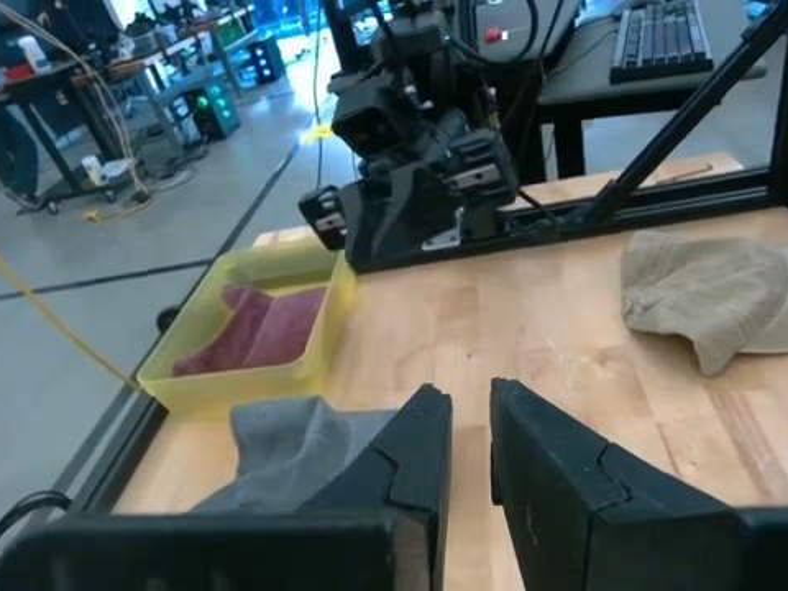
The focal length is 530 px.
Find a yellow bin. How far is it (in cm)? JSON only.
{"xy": [284, 268], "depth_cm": 73.2}
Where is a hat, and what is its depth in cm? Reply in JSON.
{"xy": [741, 294], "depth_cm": 45.8}
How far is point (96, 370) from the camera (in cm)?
235.9
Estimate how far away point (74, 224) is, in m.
4.108
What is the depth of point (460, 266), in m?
0.690
